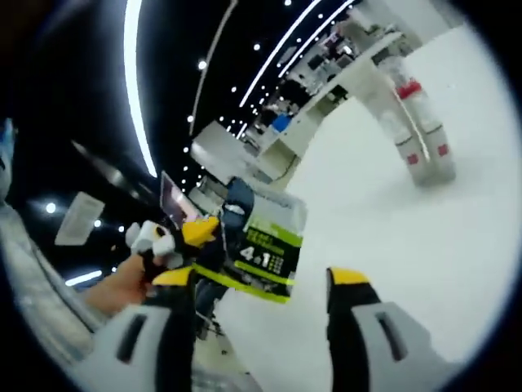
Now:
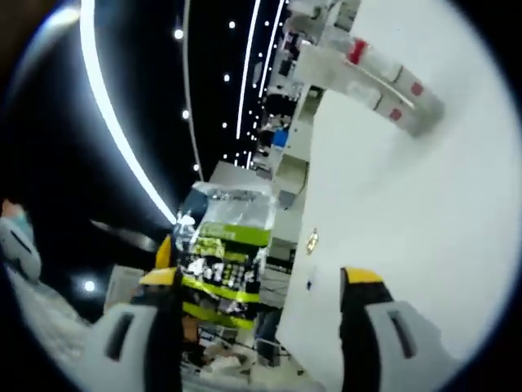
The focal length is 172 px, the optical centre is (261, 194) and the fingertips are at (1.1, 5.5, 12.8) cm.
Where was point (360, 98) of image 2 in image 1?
[389, 129]
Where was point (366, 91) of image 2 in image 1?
[398, 126]
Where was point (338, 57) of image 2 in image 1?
[388, 84]
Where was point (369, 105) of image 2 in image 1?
[393, 139]
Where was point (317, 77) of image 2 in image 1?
[360, 92]
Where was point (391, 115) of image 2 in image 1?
[408, 157]
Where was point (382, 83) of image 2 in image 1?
[414, 128]
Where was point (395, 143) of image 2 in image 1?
[400, 182]
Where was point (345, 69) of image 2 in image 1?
[389, 98]
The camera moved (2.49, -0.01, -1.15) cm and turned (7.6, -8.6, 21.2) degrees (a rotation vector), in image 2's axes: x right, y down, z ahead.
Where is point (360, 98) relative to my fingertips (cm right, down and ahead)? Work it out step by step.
Same point in image 1: (389, 129)
Lens distortion: too large to triangulate
Estimated depth: about 15.4 cm
Right of the camera: about 11.7 cm
Down from the camera: about -11.4 cm
Offset = (right, down, depth) - fingertips = (11.7, -11.4, 15.4) - (1.1, 5.5, 12.8) = (10.6, -16.9, 2.6) cm
Between the fingers? no
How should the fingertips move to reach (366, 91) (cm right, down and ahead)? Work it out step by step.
Same point in image 1: (398, 126)
Lens distortion: too large to triangulate
Estimated depth: about 14.4 cm
Right of the camera: about 12.3 cm
Down from the camera: about -12.1 cm
Offset = (right, down, depth) - fingertips = (12.3, -12.1, 14.4) - (1.1, 5.5, 12.8) = (11.2, -17.6, 1.6) cm
Between the fingers? no
